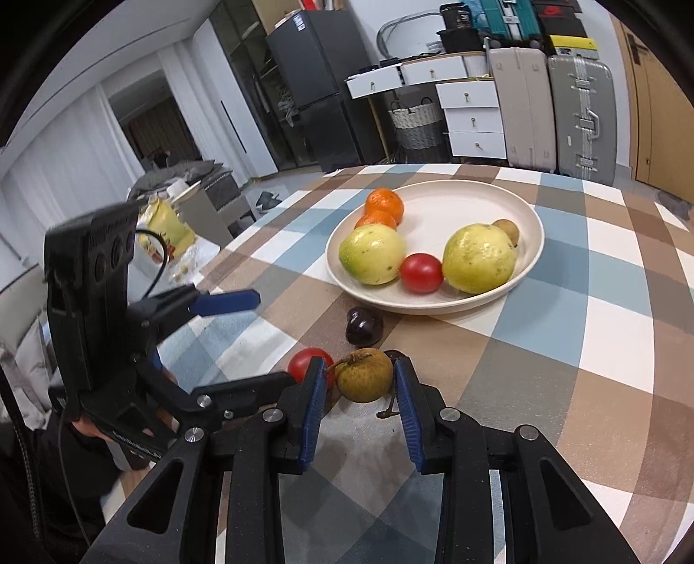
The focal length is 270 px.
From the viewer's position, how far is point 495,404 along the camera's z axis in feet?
0.463

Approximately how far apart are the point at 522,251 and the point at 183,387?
1.186 ft

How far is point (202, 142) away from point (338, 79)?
2402 mm

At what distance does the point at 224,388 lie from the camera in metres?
0.123

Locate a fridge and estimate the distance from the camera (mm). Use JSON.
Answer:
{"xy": [312, 96], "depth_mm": 1741}

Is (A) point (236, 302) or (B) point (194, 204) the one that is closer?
(A) point (236, 302)

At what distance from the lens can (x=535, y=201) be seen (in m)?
0.273

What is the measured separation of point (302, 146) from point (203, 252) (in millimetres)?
2255

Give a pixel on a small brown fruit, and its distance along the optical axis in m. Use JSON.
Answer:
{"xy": [363, 375], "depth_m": 0.110}

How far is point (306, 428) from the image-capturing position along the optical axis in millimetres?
73

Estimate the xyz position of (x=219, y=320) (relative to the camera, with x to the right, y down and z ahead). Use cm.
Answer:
(-16.5, 2.4, 28.2)

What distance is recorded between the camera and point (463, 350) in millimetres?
176

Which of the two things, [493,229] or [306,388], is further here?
[493,229]

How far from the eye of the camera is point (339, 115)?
1766mm

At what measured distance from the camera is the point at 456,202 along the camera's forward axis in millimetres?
300

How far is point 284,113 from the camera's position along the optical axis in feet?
7.256

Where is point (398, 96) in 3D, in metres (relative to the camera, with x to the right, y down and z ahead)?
(0.300, -1.592, 1.615)

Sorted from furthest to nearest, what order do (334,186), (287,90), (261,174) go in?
(261,174) > (287,90) > (334,186)

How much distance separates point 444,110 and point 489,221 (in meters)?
1.607
